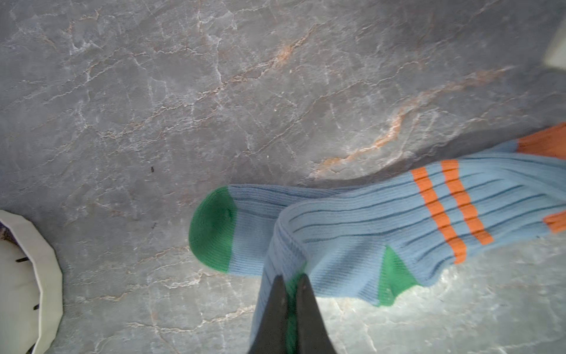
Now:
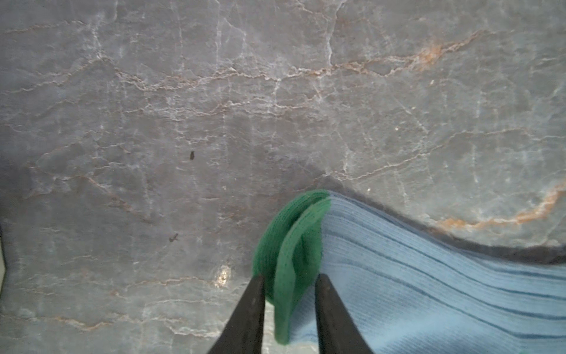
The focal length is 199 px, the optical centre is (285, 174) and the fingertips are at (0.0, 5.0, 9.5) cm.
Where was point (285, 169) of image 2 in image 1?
[211, 160]
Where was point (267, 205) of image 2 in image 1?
[205, 186]
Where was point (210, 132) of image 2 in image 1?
[159, 151]
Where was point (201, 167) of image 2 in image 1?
[159, 175]
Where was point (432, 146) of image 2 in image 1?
[302, 114]
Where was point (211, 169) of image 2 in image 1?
[166, 174]
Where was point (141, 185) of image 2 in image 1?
[127, 197]
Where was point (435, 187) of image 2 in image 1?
[312, 140]
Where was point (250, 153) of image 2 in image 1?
[187, 156]
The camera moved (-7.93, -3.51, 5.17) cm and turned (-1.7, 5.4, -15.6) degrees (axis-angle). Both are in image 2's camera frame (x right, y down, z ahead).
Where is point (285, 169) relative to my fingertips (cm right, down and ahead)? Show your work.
Same point in image 1: (211, 160)
Lens distortion: small
With the camera's turn undone = (211, 160) rotated by (1.7, -5.4, 15.6) degrees = (196, 131)
Disparity in x = 196 - 285 = -89 px
Pixels from centre = 196 - 285 = -89 px
Depth = (focal length · move right - pixels from centre · move ahead) / disparity = (199 · (-7.93) - (-89) · 5.17) / (-89) = (-1578.07 - (-460.13)) / (-89) = -1117.94 / (-89) = 12.6 cm
Right of the camera = (x - centre x) · depth / focal length = (285 - 285) · 12.6 / 199 = 0.0 cm
Down from the camera = (y - centre y) · depth / focal length = (169 - 174) · 12.6 / 199 = -0.3 cm
Offset = (right, down, depth) - fingertips = (0.0, -0.3, 12.6) - (0.0, 5.0, 9.5) = (0.0, -5.3, 3.1) cm
Would the fingertips close on that exact spot? no
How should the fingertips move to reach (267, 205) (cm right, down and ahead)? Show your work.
Same point in image 1: (205, 186)
Lens distortion: small
With the camera's turn undone = (205, 186) rotated by (1.7, -5.4, 15.6) degrees = (183, 155)
Disparity in x = 183 - 267 = -84 px
Pixels from centre = 183 - 285 = -102 px
Depth = (focal length · move right - pixels from centre · move ahead) / disparity = (199 · (-7.93) - (-102) · 5.17) / (-84) = (-1578.07 - (-527.34)) / (-84) = -1050.73 / (-84) = 12.5 cm
Right of the camera ≈ -1.1 cm
Down from the camera ≈ 1.8 cm
Offset = (right, down, depth) - fingertips = (-1.1, 1.8, 12.5) - (0.0, 5.0, 9.5) = (-1.1, -3.2, 3.0) cm
Would the fingertips close on that exact spot? no
